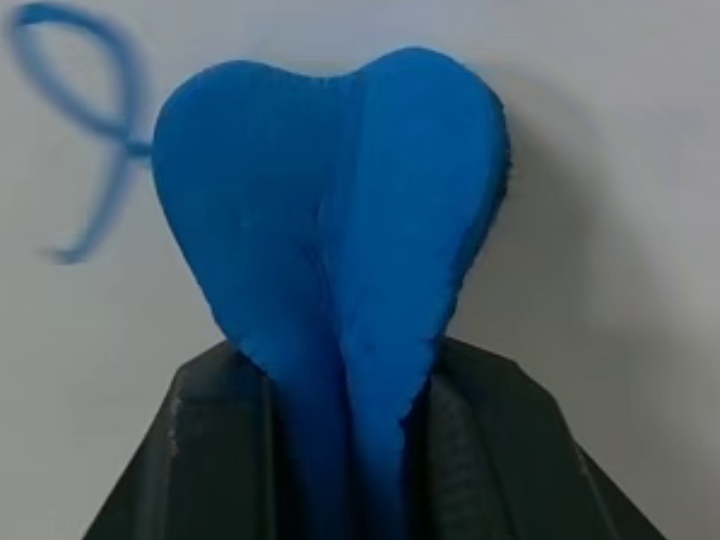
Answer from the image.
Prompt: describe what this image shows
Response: A dark two-fingered gripper pinches a smooth blue piece with a rounded, two-lobed top over a pale surface, with a looped blue line at the upper left and a shadow on the right.

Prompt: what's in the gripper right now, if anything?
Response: It's gripping a blue object with a two-lobed, heart-like top.

Prompt: Compute the norm of the vector from the spot at (335, 208) to the surface at (706, 32). Use inches. Tell me briefly.
Response: Straight line: 1.6 inches.

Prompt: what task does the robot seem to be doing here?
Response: It seems to be picking up or moving something over a light surface, though the exact task isn't clear.

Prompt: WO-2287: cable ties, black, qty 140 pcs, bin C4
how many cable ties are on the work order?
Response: 140 pcs

